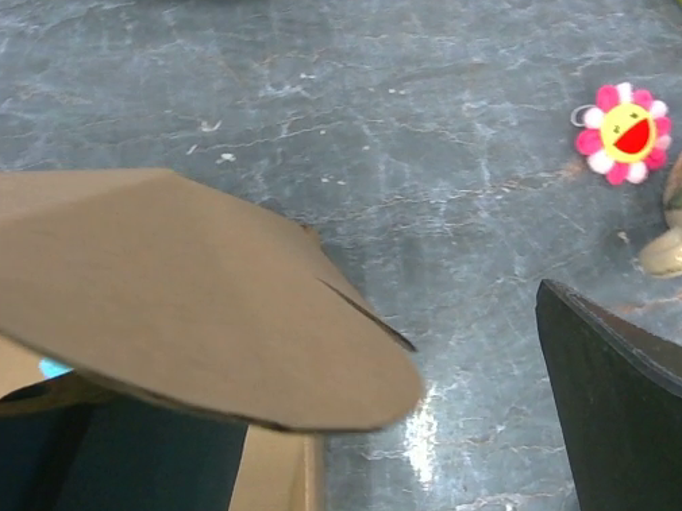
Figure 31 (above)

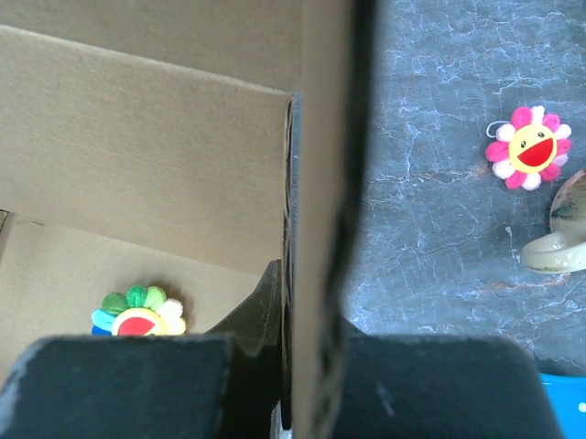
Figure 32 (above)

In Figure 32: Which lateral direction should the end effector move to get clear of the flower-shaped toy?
left
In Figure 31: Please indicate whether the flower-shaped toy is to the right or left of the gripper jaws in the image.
right
